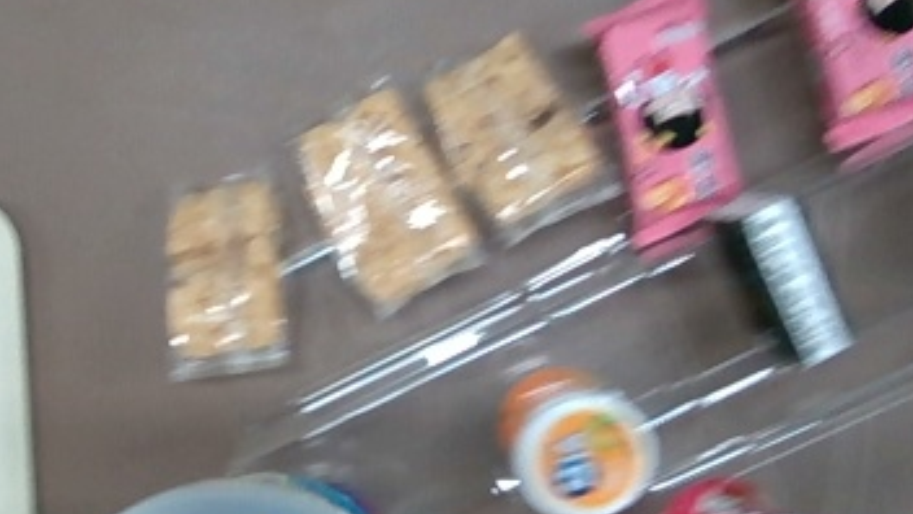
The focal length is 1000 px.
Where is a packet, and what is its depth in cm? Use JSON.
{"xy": [654, 42], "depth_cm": 49.1}
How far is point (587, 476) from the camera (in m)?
0.42
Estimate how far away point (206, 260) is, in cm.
55.4
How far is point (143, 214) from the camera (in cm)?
58.9
